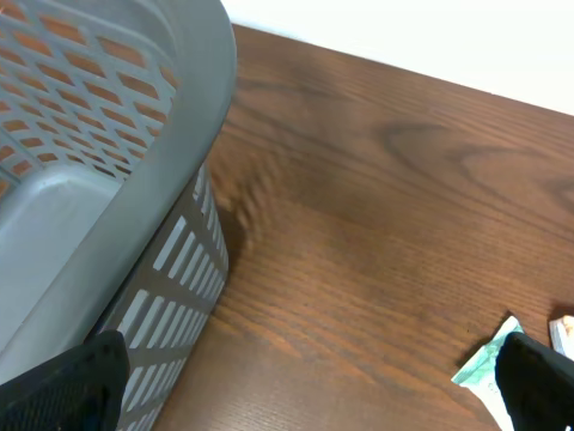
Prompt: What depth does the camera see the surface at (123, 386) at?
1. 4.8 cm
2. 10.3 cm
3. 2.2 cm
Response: 2. 10.3 cm

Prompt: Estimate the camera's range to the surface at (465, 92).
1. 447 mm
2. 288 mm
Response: 1. 447 mm

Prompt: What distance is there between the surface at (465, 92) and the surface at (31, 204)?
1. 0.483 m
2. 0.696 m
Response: 1. 0.483 m

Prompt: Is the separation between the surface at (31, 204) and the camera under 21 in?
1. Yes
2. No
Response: 1. Yes

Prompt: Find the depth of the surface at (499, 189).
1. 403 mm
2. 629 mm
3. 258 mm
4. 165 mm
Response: 1. 403 mm

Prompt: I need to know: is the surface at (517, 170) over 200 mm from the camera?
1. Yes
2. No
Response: 1. Yes

